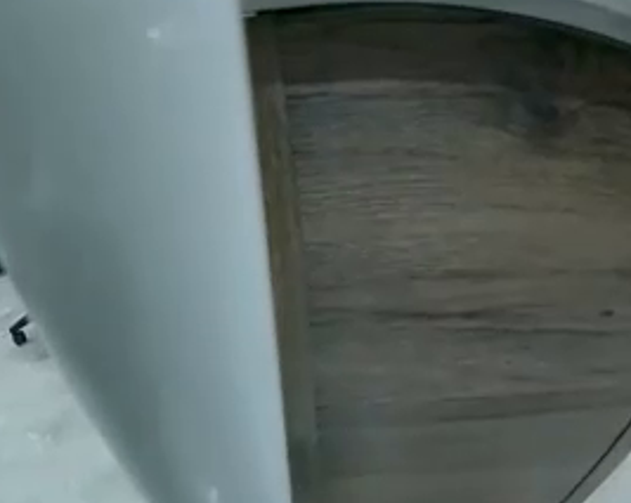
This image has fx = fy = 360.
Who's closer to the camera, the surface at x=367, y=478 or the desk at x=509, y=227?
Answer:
The desk at x=509, y=227
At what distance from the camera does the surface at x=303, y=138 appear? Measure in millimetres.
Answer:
180 mm
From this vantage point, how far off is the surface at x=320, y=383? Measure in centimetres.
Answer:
23.9 cm
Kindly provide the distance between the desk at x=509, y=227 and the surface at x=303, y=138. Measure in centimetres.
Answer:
11.8 cm
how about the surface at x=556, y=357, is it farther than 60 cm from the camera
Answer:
Nope
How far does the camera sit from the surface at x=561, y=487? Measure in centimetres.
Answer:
33.7 cm
